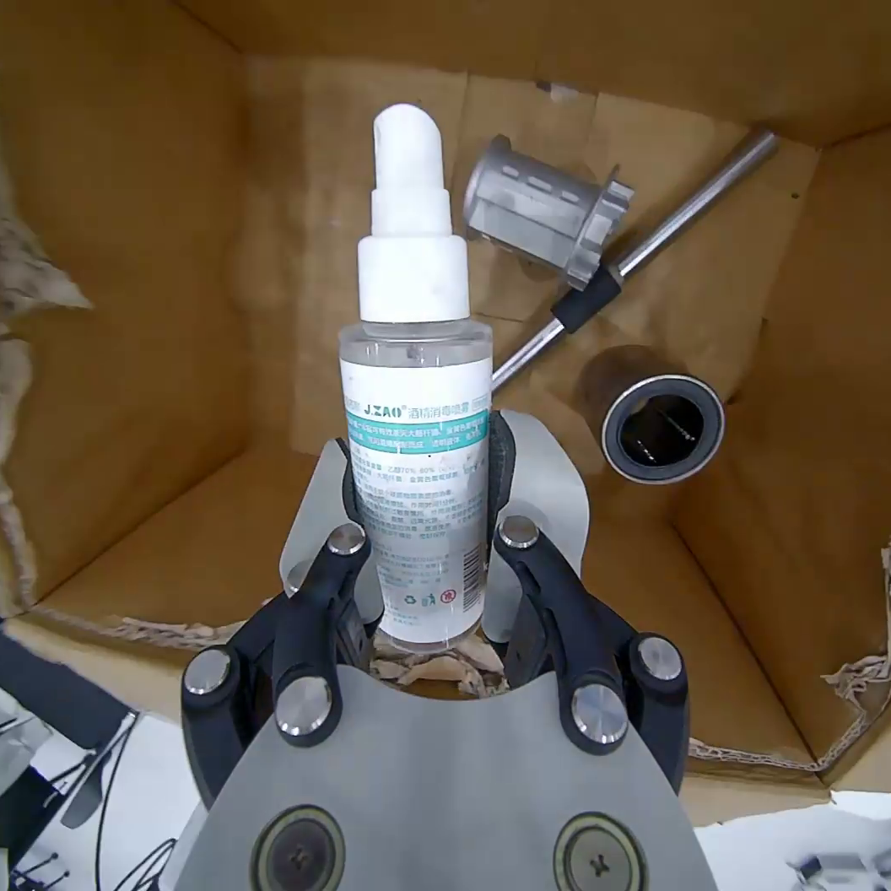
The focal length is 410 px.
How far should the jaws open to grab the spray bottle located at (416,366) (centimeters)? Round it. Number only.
4
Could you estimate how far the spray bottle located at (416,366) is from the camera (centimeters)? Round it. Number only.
9
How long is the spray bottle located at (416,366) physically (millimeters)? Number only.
143
